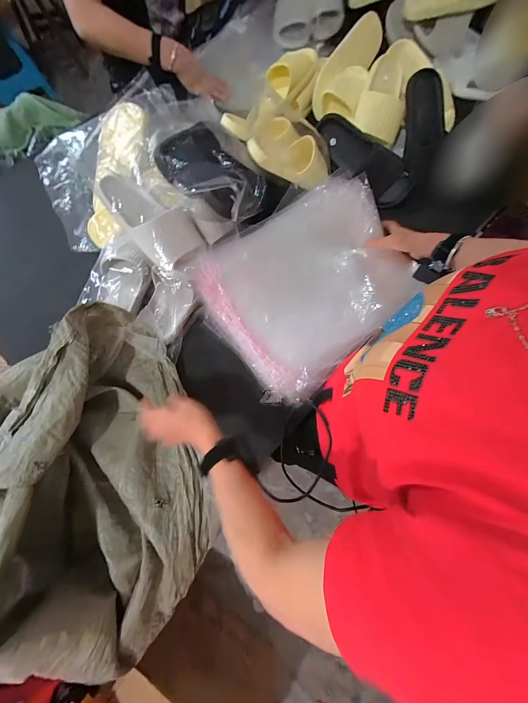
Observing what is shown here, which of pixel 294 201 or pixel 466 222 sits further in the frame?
pixel 466 222

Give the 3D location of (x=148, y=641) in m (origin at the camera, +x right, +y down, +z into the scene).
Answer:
(-0.216, 0.542, 0.500)

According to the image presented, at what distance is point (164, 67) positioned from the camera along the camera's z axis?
770mm

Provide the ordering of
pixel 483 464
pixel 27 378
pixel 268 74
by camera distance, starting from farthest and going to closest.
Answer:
pixel 268 74 → pixel 27 378 → pixel 483 464

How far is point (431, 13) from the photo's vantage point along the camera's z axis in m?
0.688

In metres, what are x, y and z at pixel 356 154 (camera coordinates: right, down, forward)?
(0.223, -0.472, 0.641)

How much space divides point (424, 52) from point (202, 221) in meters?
0.755

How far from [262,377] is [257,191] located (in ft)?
1.329

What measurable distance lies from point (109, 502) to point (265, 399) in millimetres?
341

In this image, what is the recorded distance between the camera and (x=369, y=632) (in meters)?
0.146

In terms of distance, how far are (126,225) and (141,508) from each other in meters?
0.533

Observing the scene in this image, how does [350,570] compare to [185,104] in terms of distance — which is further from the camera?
[185,104]

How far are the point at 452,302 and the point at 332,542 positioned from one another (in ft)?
0.706

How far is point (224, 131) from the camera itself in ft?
1.881

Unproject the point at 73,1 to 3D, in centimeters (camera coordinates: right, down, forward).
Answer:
(-49.6, -91.1, 69.6)

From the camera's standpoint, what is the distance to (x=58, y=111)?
43.25 inches

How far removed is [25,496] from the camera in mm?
387

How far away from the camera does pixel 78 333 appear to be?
1.496ft

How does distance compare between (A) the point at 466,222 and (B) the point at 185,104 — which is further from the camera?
(A) the point at 466,222

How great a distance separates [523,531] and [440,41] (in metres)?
1.123

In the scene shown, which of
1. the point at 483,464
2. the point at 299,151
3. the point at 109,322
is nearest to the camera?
the point at 483,464

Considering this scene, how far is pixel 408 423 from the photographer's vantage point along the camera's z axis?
18.7 centimetres

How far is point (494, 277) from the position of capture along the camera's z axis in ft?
0.712
